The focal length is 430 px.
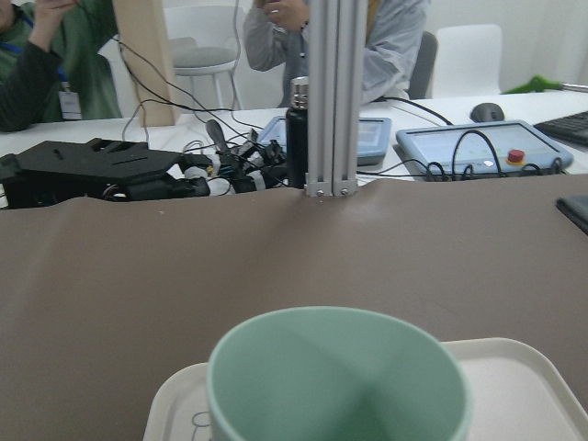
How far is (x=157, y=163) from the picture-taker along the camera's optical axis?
65.6 centimetres

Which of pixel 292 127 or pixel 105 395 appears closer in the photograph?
pixel 105 395

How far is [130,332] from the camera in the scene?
1.290 ft

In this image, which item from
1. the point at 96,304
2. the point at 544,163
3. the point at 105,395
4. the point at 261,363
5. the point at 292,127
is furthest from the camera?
the point at 544,163

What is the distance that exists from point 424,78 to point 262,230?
1260mm

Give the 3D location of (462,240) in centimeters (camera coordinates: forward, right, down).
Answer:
(48.7, 19.1, 2.0)

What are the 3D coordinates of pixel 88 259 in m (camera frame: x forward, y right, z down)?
(0.490, -0.236, 0.042)

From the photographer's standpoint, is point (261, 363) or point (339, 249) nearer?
point (261, 363)

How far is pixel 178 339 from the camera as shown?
383 millimetres

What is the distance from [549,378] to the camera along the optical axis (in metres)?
0.324

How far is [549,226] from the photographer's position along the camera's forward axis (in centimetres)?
50.2

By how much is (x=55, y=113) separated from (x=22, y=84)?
149mm

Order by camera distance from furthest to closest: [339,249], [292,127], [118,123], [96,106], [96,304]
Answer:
[96,106] → [118,123] → [292,127] → [339,249] → [96,304]

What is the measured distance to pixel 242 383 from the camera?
0.510ft

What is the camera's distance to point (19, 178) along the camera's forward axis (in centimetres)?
64.4

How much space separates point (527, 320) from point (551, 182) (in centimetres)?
29.0

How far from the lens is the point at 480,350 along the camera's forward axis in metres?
0.349

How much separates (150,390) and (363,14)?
1.434 ft

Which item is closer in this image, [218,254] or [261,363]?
[261,363]

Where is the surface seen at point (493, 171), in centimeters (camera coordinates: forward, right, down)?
(76.5, 35.7, -9.3)

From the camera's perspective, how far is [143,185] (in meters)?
0.621

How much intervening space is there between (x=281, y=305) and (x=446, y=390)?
28.4cm
